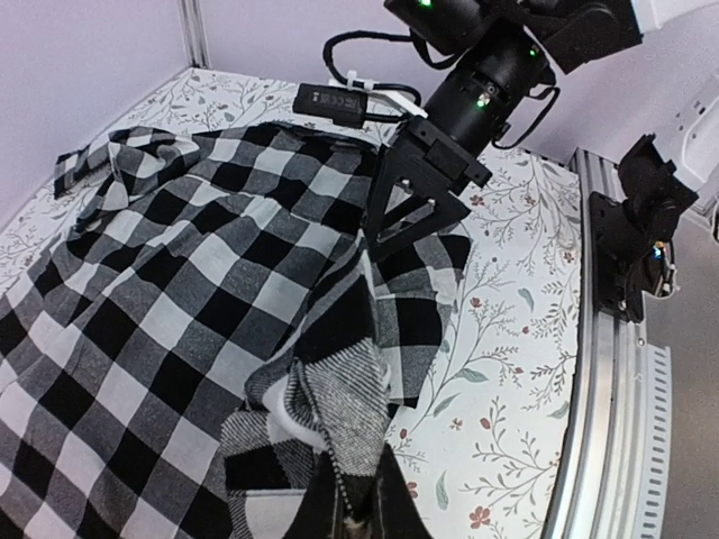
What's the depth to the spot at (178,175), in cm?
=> The spot at (178,175) sits 42.1 cm from the camera.
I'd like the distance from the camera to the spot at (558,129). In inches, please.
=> Seen from the camera, the spot at (558,129) lies at a depth of 20.9 in.
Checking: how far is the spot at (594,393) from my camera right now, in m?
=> From the viewpoint of this photo, the spot at (594,393) is 0.303 m away.
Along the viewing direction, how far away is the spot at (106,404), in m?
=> The spot at (106,404) sits 0.262 m from the camera.
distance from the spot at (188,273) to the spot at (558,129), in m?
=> The Euclidean distance from the spot at (188,273) to the spot at (558,129) measures 0.568 m.
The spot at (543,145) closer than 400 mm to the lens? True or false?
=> False
